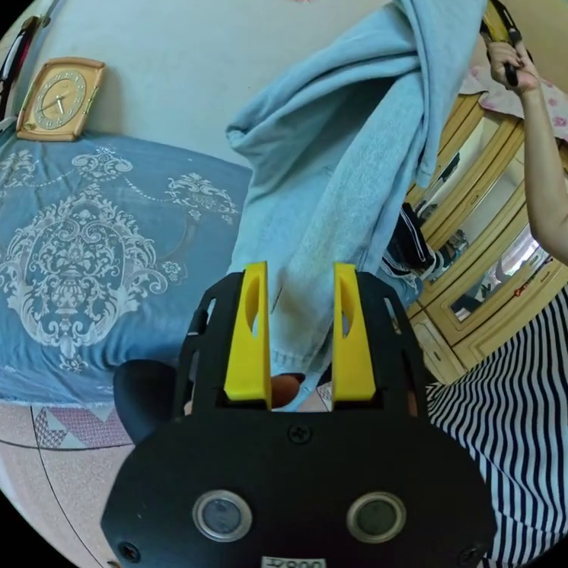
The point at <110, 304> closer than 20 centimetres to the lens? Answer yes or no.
No
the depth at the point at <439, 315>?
About 119.9 centimetres
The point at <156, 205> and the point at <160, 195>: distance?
About 6.3 centimetres
